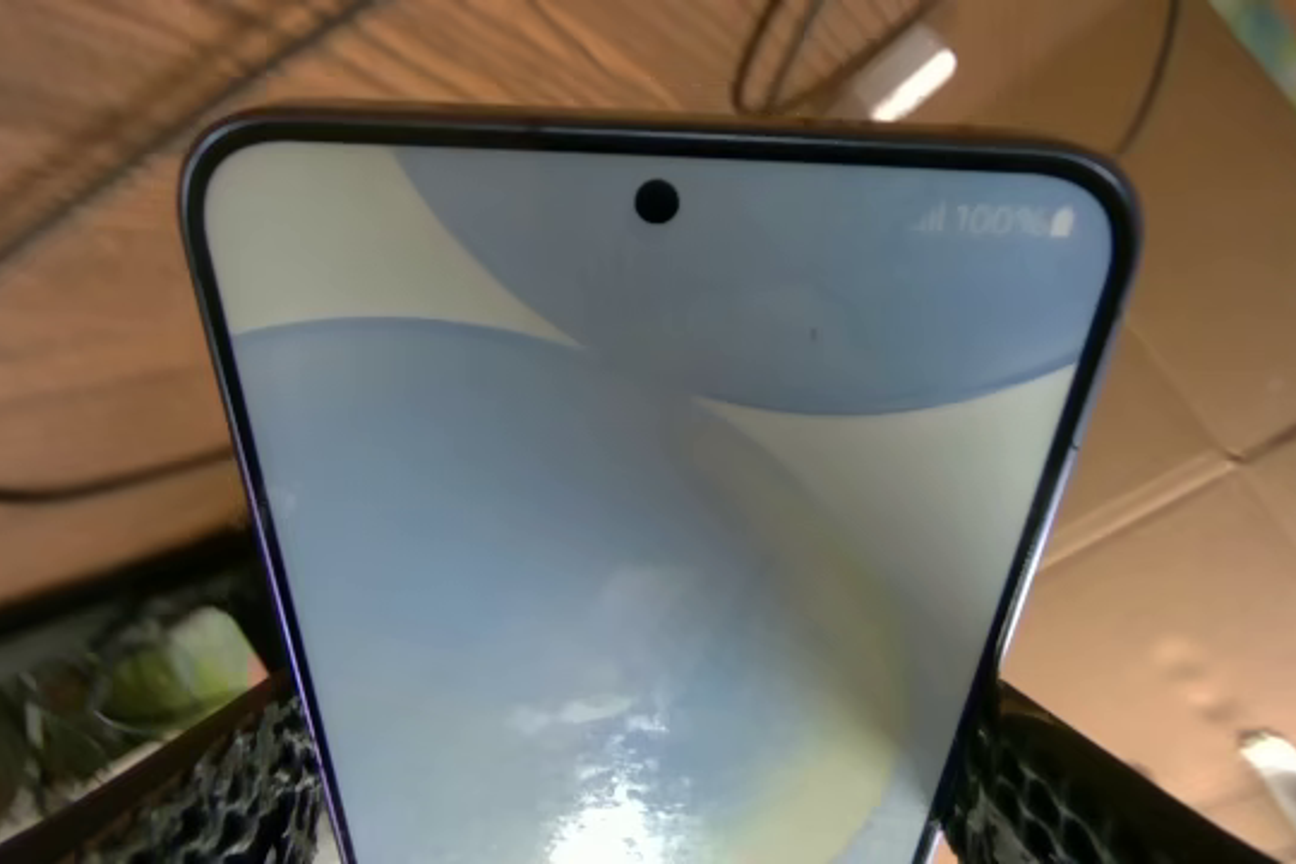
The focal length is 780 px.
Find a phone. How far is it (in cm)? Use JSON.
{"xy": [658, 368], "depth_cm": 6.7}
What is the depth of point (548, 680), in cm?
8.3
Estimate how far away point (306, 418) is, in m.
0.069
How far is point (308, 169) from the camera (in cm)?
6.0
